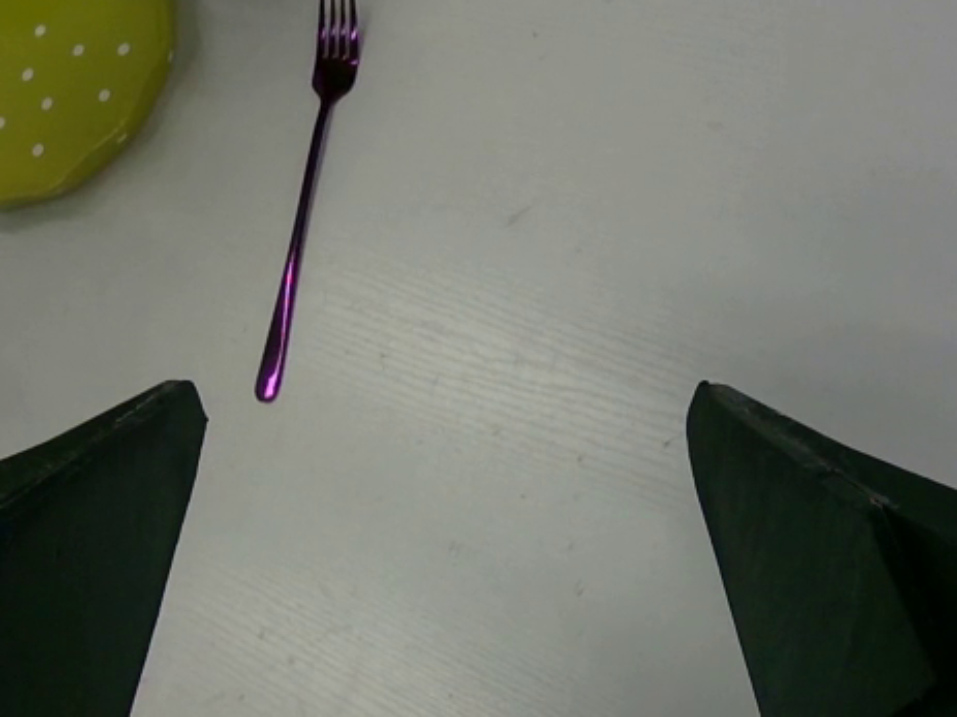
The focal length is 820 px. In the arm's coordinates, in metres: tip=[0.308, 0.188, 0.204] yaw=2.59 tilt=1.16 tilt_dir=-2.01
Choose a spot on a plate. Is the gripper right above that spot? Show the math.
Plate: at (21, 58)
Going straight down, the gripper lands at: (562, 471)
Error right in the picture ~ -0.298 m
Error up in the picture ~ 0.234 m
Picture right, in the arm's axes = (cos(yaw), sin(yaw)) = (cos(2.59), sin(2.59)) = (-0.852, 0.524)
Picture up, in the arm's axes = (-sin(yaw), cos(yaw)) = (-0.524, -0.852)
Move = error right * picture right + error up * picture up = -0.298 * (-0.852, 0.524) + 0.234 * (-0.524, -0.852) = (0.131, -0.356) m
Target = tip + move = (0.308, 0.188) + (0.131, -0.356) = (0.439, -0.168) m
Distance to move = sqrt(0.131**2 + (-0.356)**2) = 0.379 m
Lined up (within 0.02 m)? 0.379 >= 0.02, so no
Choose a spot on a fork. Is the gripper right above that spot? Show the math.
Fork: at (309, 197)
Going straight down, the gripper lands at: (562, 471)
Error right in the picture ~ -0.118 m
Error up in the picture ~ 0.133 m
Picture right, in the arm's axes = (cos(yaw), sin(yaw)) = (cos(2.59), sin(2.59)) = (-0.852, 0.524)
Picture up, in the arm's axes = (-sin(yaw), cos(yaw)) = (-0.524, -0.852)
Move = error right * picture right + error up * picture up = -0.118 * (-0.852, 0.524) + 0.133 * (-0.524, -0.852) = (0.031, -0.175) m
Target = tip + move = (0.308, 0.188) + (0.031, -0.175) = (0.339, 0.013) m
Distance to move = sqrt(0.031**2 + (-0.175)**2) = 0.178 m
Lined up (within 0.02 m)? 0.178 >= 0.02, so no
